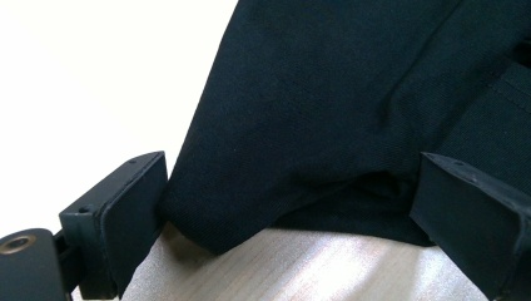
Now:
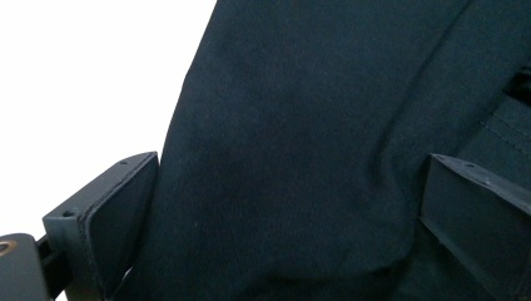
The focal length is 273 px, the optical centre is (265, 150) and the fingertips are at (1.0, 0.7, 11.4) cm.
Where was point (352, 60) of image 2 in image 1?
[371, 29]
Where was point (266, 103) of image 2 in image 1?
[293, 58]
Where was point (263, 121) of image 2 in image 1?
[291, 72]
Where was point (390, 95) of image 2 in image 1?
[403, 59]
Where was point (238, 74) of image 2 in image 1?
[269, 35]
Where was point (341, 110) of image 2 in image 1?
[359, 70]
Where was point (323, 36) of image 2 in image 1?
[345, 9]
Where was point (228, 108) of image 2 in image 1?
[260, 61]
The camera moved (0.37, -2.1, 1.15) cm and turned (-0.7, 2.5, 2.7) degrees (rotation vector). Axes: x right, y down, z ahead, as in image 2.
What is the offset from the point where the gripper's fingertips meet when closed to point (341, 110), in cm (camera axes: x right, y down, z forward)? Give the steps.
In image 1: (359, 70)
Lens distortion: small
Without the rotation = (359, 70) rotated by (0.7, -2.5, -2.7) degrees = (342, 63)
Shift in y = 63 - 110 = -47 px
Pixels from centre = 63 - 150 = -87 px
Depth = (focal length * move down - pixels from centre * move ahead) / shift = (273 * (-2.1) - (-87) * 1.15) / (-47) = (-573.3 - (-100.05)) / (-47) = -473.25 / (-47) = 10.1 cm
Right of the camera = (x - centre x) * depth / focal length = (341 - 265) * 10.1 / 273 = 2.8 cm
Down from the camera = (y - centre y) * depth / focal length = (110 - 150) * 10.1 / 273 = -1.5 cm
Offset = (right, down, depth) - fingertips = (2.8, -1.5, 10.1) - (1.0, 0.7, 11.4) = (1.8, -2.2, -1.3) cm
Between the fingers? no
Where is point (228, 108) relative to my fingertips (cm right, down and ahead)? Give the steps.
In image 1: (260, 61)
Lens distortion: small
Without the rotation = (260, 61) rotated by (0.7, -2.5, -2.7) degrees = (244, 58)
Shift in y = 58 - 108 = -50 px
Pixels from centre = 58 - 150 = -92 px
Depth = (focal length * move down - pixels from centre * move ahead) / shift = (273 * (-2.1) - (-92) * 1.15) / (-50) = (-573.3 - (-105.8)) / (-50) = -467.5 / (-50) = 9.3 cm
Right of the camera = (x - centre x) * depth / focal length = (228 - 265) * 9.3 / 273 = -1.3 cm
Down from the camera = (y - centre y) * depth / focal length = (108 - 150) * 9.3 / 273 = -1.4 cm
Offset = (right, down, depth) - fingertips = (-1.3, -1.4, 9.3) - (1.0, 0.7, 11.4) = (-2.3, -2.1, -2.1) cm
Between the fingers? no
